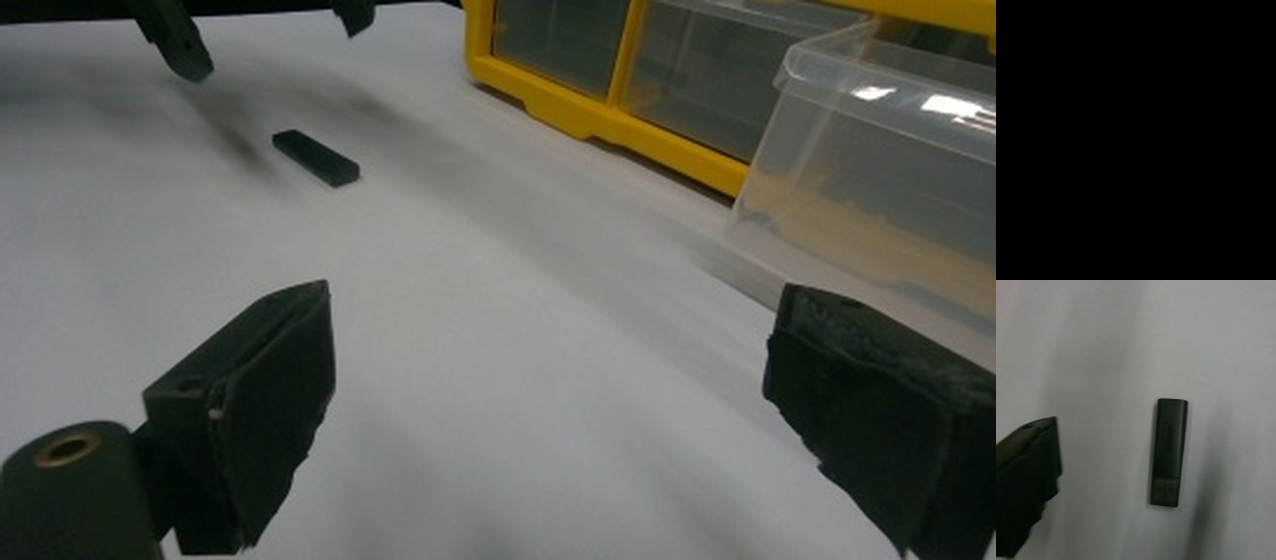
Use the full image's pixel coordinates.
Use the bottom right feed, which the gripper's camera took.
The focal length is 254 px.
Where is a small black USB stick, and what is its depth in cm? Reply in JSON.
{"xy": [1169, 449], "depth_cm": 14.4}
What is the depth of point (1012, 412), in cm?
16.3
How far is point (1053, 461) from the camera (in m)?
0.086
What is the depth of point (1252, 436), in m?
0.150
